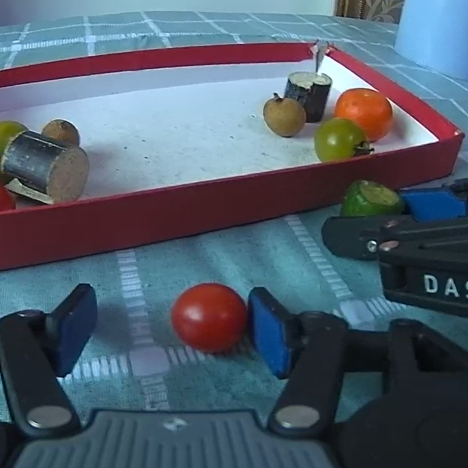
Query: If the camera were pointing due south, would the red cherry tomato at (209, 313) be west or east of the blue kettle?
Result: east
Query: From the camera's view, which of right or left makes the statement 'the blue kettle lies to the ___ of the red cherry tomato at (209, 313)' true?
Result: right
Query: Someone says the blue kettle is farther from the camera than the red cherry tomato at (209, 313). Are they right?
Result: yes
